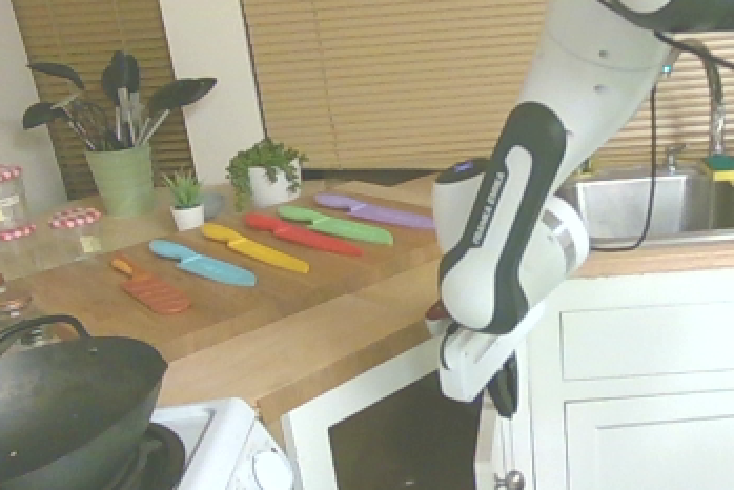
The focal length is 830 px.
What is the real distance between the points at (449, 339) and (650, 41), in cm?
41.2
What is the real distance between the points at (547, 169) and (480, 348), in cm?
31.8
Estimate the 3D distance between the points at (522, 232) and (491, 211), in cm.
3.6
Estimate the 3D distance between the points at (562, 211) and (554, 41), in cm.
22.1
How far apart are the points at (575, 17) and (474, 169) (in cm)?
26.1
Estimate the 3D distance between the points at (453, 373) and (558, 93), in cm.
37.2
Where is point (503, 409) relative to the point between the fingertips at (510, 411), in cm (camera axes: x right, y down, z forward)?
-0.8, -0.4, -1.0
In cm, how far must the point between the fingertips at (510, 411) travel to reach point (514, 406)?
1.8
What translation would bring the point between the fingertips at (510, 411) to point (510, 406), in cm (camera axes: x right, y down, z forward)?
-0.1, -0.9, -2.2
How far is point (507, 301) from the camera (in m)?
0.80
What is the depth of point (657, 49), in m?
0.68
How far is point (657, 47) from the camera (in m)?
0.68
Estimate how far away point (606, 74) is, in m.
0.69
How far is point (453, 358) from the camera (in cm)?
94.2
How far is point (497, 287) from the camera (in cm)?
79.5
